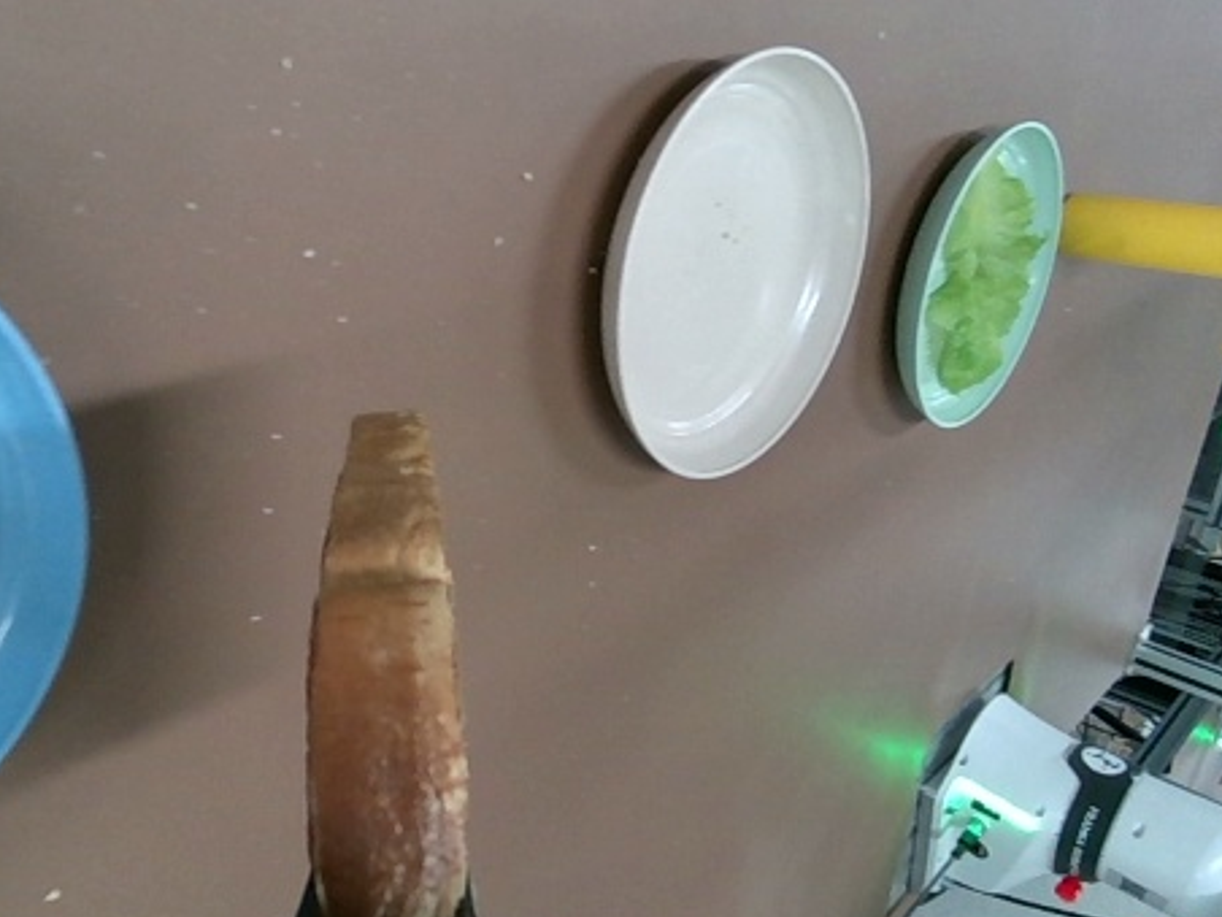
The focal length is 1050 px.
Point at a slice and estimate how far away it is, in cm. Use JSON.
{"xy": [387, 685], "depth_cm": 11.6}
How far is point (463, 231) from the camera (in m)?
0.394
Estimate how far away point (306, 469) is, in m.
0.378
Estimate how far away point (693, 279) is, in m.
0.488
